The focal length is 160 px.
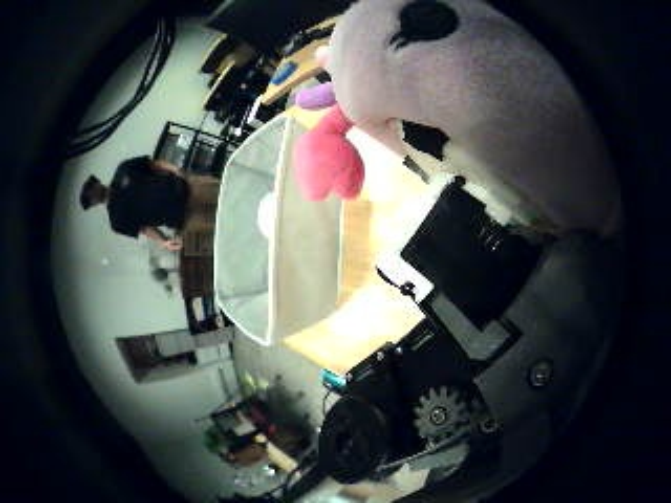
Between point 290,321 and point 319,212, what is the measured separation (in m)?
0.171

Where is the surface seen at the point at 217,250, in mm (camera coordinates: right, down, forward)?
(-258, 7, 303)

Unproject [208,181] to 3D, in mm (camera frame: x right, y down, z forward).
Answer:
(-781, -419, 783)

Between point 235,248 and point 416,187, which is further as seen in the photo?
point 235,248

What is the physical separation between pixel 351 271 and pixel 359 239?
2.45 inches

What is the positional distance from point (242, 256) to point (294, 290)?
8.60 inches

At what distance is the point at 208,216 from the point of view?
0.819 m

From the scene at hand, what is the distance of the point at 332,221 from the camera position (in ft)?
0.908

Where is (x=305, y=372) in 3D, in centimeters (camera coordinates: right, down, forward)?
(-29.1, 134.8, 140.0)

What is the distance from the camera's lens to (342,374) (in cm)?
30.0

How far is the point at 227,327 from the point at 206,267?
1284 millimetres

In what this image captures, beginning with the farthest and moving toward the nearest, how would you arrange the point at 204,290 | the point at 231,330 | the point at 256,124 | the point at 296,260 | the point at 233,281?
the point at 231,330
the point at 204,290
the point at 256,124
the point at 233,281
the point at 296,260

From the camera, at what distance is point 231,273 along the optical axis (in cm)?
33.1

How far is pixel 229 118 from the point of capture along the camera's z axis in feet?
4.681

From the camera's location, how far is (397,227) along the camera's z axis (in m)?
0.249

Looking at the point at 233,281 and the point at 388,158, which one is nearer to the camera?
the point at 388,158

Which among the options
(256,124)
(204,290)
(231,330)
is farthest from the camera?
(231,330)

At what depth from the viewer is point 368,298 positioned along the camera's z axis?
27.7 cm

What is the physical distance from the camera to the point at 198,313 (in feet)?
5.450

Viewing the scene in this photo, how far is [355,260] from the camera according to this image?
0.957ft

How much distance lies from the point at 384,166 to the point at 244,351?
10.647 ft

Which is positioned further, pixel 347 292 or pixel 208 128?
pixel 208 128

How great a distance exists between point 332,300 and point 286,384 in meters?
2.234
